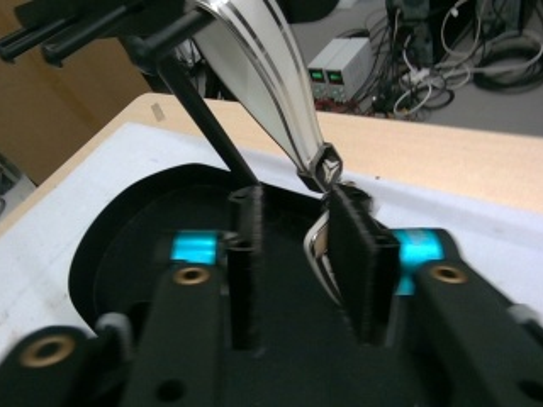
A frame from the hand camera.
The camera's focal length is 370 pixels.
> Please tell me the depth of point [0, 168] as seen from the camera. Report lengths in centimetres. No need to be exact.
Approximately 194 cm.
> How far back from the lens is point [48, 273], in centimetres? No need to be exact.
I'd estimate 35 cm.
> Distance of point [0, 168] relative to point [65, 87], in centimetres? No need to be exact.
Looks like 70 cm.
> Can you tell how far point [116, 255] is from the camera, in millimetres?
That's 328 mm.
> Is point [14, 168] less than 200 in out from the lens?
yes
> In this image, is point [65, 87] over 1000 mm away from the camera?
yes
